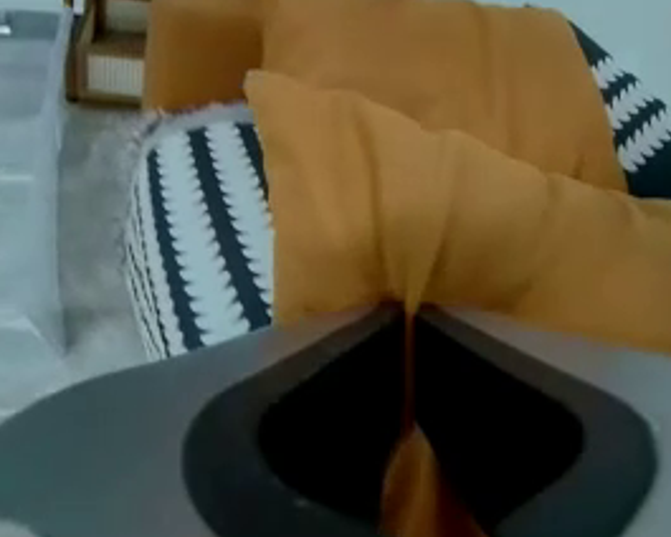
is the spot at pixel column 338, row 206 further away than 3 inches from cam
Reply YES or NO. YES.
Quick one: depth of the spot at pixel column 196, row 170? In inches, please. ~18.3 inches.
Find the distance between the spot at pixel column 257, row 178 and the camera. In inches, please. ~18.7 inches.
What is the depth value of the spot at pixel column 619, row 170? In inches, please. ~17.9 inches.
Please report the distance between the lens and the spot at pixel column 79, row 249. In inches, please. ~29.3 inches.
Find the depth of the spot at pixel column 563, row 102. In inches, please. ~16.3 inches.
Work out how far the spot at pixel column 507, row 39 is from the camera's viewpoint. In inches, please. ~15.9 inches.
